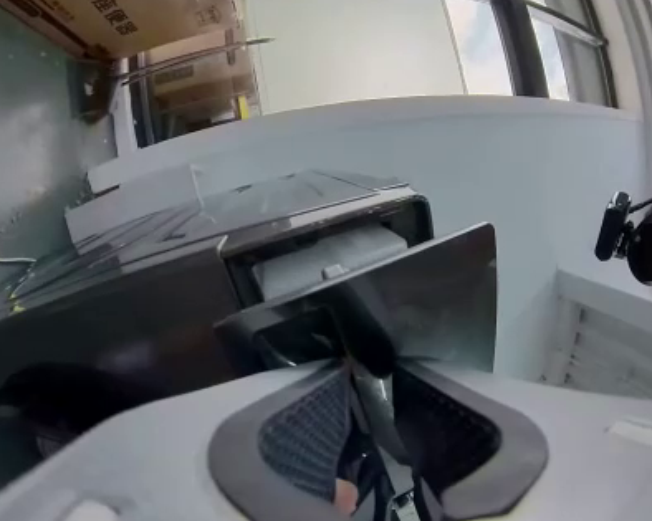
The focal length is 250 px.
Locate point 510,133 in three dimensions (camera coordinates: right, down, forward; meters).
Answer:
(0.950, -0.668, 0.980)

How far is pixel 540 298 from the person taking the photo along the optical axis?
1308 mm

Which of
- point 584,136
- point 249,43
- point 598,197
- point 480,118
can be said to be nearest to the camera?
point 249,43

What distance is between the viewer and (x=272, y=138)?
0.842 metres

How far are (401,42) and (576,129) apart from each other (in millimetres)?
1343

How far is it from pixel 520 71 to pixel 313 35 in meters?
1.446

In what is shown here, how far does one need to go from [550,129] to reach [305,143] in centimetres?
146.5

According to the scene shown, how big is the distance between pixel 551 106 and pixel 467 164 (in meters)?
0.855

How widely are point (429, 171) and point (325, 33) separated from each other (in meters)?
0.908

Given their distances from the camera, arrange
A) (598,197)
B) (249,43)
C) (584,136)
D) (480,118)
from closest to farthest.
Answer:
1. (249,43)
2. (480,118)
3. (584,136)
4. (598,197)

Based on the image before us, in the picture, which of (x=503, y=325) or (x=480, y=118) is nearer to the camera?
(x=480, y=118)

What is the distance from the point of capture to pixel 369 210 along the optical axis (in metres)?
0.140

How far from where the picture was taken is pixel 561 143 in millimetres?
1043

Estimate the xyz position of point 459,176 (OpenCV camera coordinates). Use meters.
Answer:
(0.608, -0.390, 0.998)

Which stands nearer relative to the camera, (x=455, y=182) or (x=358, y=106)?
(x=358, y=106)

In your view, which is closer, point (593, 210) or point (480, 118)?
point (480, 118)

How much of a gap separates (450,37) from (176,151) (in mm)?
1650

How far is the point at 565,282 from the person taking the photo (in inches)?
49.06

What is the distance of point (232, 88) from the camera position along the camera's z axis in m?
1.204

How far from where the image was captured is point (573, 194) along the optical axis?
1151 millimetres

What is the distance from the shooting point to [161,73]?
1059 millimetres

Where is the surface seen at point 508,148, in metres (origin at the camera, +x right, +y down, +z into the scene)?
(0.939, -0.586, 1.000)

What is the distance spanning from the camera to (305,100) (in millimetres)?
1081
